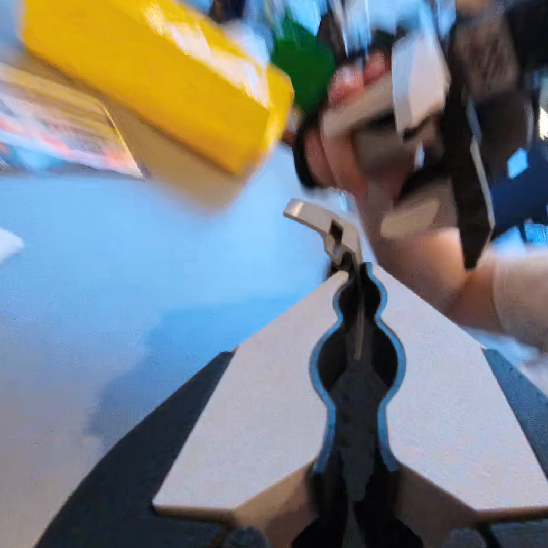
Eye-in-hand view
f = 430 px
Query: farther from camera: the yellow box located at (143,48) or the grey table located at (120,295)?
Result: The yellow box.
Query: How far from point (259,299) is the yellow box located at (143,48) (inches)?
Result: Approx. 12.9 in.
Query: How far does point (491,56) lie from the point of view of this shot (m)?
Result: Approx. 0.251 m.
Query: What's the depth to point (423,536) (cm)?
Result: Approx. 6.6 cm.
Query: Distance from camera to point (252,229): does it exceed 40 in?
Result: Nope.
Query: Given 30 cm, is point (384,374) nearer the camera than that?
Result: Yep.
